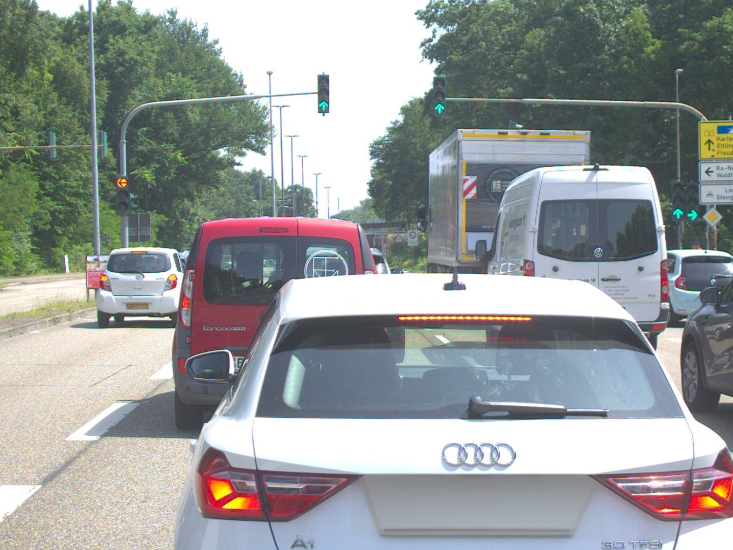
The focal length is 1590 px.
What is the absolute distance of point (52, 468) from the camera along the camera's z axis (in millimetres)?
10954

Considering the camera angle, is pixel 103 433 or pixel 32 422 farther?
pixel 32 422

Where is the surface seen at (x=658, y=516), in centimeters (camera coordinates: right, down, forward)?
(79, 65, 432)

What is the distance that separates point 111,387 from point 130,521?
852cm

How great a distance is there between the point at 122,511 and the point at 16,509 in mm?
611

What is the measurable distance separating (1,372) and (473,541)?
15.7 meters

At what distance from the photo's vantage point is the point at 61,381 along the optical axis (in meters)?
17.9

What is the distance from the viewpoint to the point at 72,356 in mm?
21766

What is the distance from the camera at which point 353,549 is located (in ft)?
14.0

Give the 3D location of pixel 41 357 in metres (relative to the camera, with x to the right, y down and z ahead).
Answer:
(-4.46, 1.12, 21.81)

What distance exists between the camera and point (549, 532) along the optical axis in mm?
4303

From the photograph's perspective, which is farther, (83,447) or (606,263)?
(606,263)

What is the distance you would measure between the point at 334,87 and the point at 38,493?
1487 inches

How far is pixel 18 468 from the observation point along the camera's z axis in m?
10.9

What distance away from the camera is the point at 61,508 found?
9.24m

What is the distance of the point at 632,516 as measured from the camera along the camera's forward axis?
14.3 ft

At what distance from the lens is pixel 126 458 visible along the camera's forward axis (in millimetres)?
11422

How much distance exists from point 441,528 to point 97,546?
13.5 feet

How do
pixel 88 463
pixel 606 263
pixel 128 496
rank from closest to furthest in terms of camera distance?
pixel 128 496
pixel 88 463
pixel 606 263

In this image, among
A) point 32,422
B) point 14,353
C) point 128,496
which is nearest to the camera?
point 128,496

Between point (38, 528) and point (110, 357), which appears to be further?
point (110, 357)

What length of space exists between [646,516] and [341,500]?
827 millimetres

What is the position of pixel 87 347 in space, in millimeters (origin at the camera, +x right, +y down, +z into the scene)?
(-4221, 1087, 23990)
